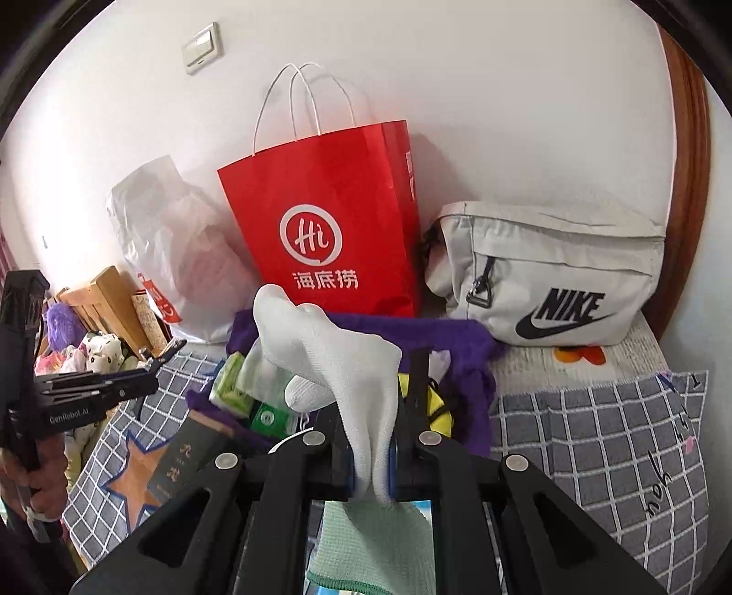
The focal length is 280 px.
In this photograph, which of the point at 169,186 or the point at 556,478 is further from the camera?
the point at 169,186

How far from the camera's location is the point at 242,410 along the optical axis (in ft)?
1.000

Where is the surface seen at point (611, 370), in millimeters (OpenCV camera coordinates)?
(315, 78, 265)

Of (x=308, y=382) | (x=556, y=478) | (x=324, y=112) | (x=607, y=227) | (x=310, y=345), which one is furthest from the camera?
(x=324, y=112)

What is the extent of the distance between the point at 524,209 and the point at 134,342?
1.127 metres

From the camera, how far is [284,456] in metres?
0.071

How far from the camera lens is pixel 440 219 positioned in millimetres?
327

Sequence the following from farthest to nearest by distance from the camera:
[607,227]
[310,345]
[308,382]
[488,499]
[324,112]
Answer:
[324,112], [607,227], [308,382], [310,345], [488,499]

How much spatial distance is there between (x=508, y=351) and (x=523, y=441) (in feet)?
0.428

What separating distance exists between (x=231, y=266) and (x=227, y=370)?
17.7cm

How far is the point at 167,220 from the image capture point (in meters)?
0.297

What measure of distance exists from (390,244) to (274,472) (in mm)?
288

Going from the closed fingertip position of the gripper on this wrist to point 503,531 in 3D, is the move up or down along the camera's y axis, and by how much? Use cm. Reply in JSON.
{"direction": "down", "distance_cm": 2.1}

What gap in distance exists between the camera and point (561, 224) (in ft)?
0.837

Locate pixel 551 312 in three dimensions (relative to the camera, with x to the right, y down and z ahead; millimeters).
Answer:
(212, 1, 285)

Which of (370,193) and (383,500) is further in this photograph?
(370,193)

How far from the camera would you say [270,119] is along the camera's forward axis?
1.134ft

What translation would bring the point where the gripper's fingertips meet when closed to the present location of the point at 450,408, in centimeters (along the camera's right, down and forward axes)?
(7.6, 5.9, 13.0)

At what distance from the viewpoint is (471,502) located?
2.06 inches

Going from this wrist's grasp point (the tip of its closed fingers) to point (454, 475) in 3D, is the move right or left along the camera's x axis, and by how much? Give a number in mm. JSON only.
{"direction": "right", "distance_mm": 21}

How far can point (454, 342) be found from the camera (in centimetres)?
33.8

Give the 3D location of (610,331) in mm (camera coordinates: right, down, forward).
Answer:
(320, 27, 276)

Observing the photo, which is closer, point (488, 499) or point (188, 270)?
point (488, 499)

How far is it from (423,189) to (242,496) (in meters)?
0.408

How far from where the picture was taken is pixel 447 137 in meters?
0.325

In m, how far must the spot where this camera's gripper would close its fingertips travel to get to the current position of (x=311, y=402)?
0.035

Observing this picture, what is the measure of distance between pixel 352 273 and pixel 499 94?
32.4cm
